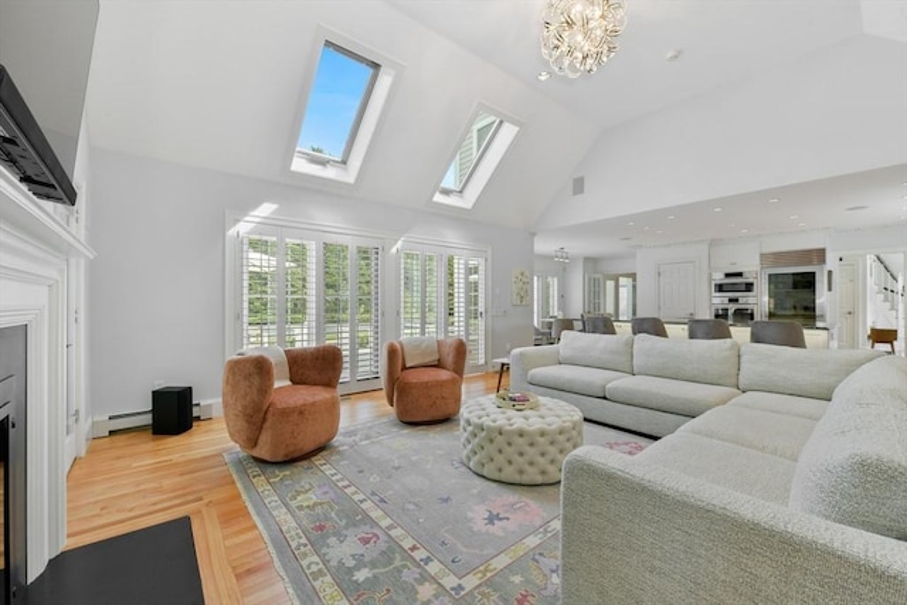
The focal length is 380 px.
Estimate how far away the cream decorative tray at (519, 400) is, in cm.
287.7
